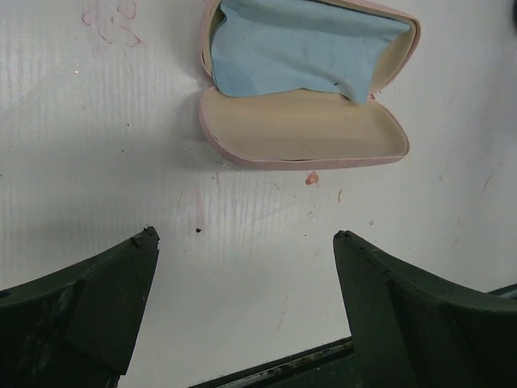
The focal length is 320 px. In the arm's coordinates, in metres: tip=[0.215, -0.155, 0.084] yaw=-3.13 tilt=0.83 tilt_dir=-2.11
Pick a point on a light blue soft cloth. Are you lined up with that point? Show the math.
Light blue soft cloth: at (273, 46)
Where the gripper would land if it went straight down: (197, 208)
Offset right in the picture ≈ 0.049 m
Offset up in the picture ≈ 0.102 m
Picture right, in the arm's axes = (cos(yaw), sin(yaw)) = (cos(-3.13), sin(-3.13)) = (-1.000, -0.012)
Picture up, in the arm's axes = (-sin(yaw), cos(yaw)) = (0.012, -1.000)
Move = offset right × picture right + offset up × picture up = 0.049 × (-1.000, -0.012) + 0.102 × (0.012, -1.000) = (-0.048, -0.103) m
New position = tip + move = (0.215, -0.155) + (-0.048, -0.103) = (0.167, -0.258) m
Length of the move = √((-0.048)² + (-0.103)²) = 0.114 m
Lined up (within 0.02 m)? 0.114 ≥ 0.02, so no
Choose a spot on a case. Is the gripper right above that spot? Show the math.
Case: at (296, 129)
Where the gripper would land if it went straight down: (197, 208)
Offset right in the picture ≈ 0.076 m
Offset up in the picture ≈ 0.050 m
Picture right, in the arm's axes = (cos(yaw), sin(yaw)) = (cos(-3.13), sin(-3.13)) = (-1.000, -0.012)
Picture up, in the arm's axes = (-sin(yaw), cos(yaw)) = (0.012, -1.000)
Move = offset right × picture right + offset up × picture up = 0.076 × (-1.000, -0.012) + 0.050 × (0.012, -1.000) = (-0.075, -0.051) m
New position = tip + move = (0.215, -0.155) + (-0.075, -0.051) = (0.140, -0.206) m
Length of the move = √((-0.075)² + (-0.051)²) = 0.091 m
Lined up (within 0.02 m)? 0.091 ≥ 0.02, so no
